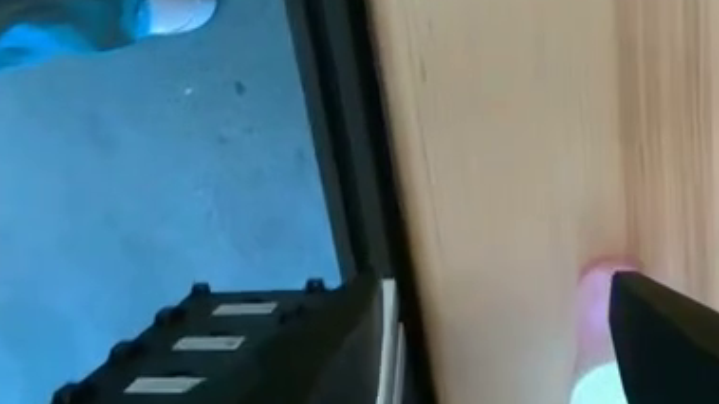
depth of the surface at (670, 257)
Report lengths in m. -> 0.183m
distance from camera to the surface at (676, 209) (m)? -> 0.178m
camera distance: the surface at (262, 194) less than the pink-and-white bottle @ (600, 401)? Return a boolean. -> False
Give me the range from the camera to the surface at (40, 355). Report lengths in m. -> 1.508m
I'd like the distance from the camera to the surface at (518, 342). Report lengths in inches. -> 8.4in
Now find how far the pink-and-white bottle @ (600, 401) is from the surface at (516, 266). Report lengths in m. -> 0.068m
